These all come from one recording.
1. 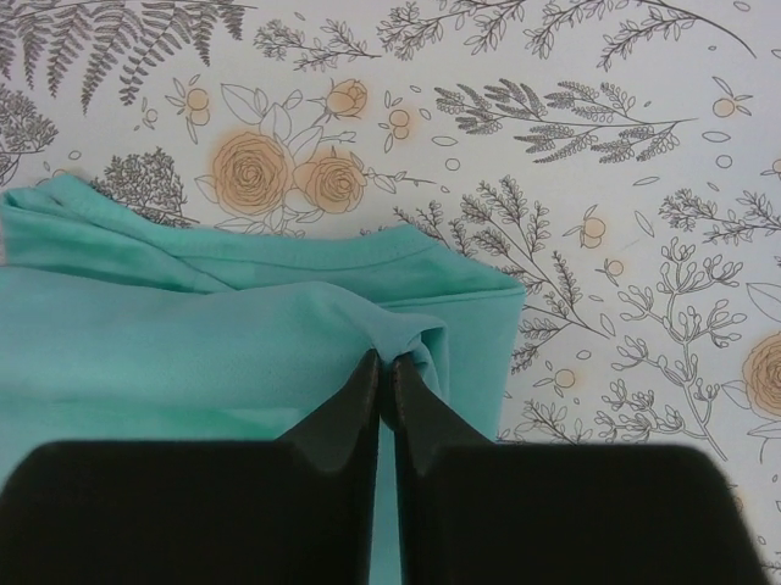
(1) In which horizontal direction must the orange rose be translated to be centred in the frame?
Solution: Right
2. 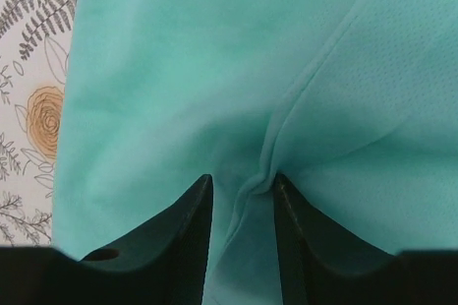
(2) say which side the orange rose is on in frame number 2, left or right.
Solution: Left
